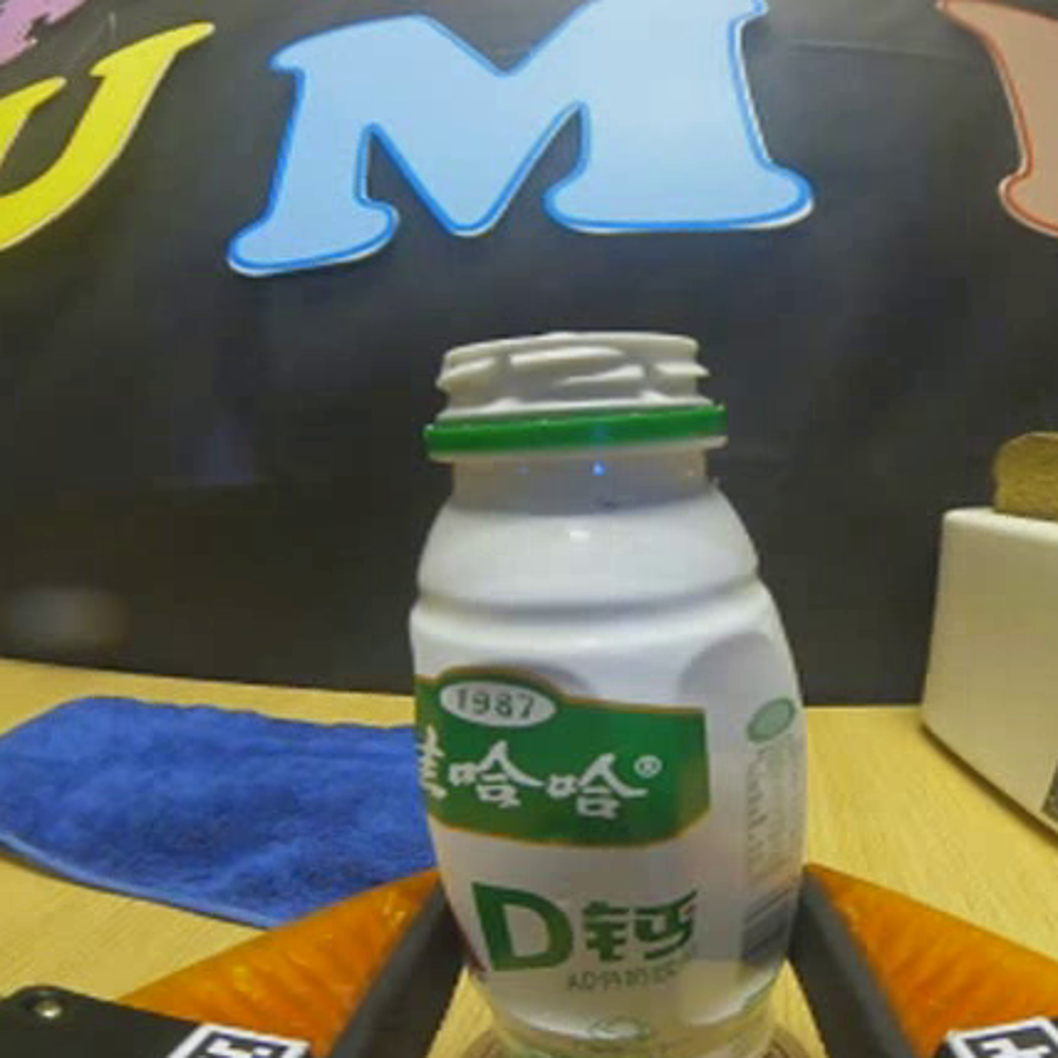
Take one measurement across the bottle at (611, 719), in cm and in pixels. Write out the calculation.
Real size ≈ 5.5 cm
Edges: (420, 731), (800, 709)
Size in the image = √((800 - 420)² + (731 - 709)²) = 381 px
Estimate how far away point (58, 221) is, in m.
0.427
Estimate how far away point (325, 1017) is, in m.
0.087
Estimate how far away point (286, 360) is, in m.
0.444
